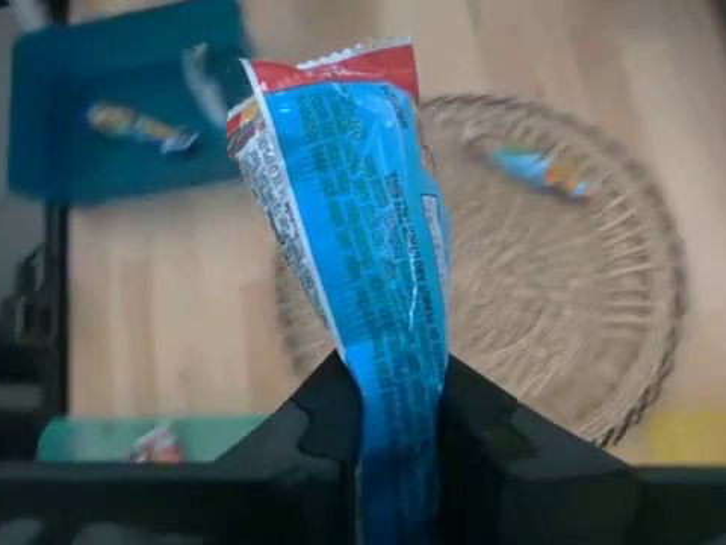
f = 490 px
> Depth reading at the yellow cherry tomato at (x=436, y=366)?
yellow cherry tomato not visible
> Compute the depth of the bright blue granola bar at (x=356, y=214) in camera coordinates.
~81 mm
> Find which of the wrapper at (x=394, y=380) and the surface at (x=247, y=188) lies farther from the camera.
the surface at (x=247, y=188)
